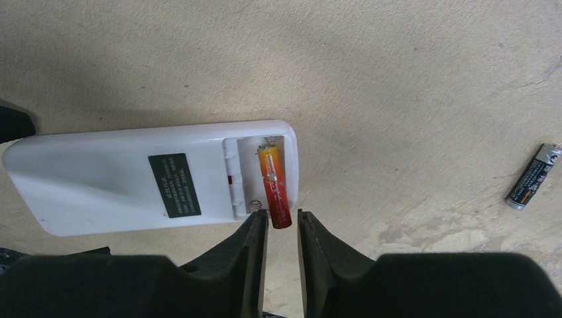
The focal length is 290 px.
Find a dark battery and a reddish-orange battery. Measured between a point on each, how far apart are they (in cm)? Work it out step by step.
Dark battery: at (529, 182), depth ≈ 16.8 cm
Reddish-orange battery: at (268, 152), depth ≈ 13.7 cm
Offset in the image plane ≈ 15.3 cm
Depth offset = 16.8 - 13.7 = 3.1 cm
Total distance = sqrt(offset in the image plane^2 + depth offset^2) = sqrt(15.3^2 + 3.1^2) = 15.6 cm
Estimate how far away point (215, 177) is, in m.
0.139
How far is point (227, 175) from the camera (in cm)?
14.1
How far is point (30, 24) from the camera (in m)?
0.117
